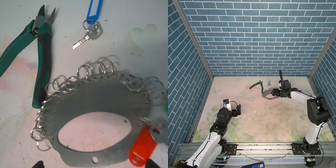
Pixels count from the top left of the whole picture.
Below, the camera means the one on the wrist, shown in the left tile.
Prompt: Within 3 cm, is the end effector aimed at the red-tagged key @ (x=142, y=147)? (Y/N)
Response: N

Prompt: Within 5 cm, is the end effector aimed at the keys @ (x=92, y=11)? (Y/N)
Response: N

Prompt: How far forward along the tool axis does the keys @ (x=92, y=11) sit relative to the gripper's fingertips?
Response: It's 16.5 cm.

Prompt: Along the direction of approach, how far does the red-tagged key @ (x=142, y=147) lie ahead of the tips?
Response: I'd say 3.6 cm.

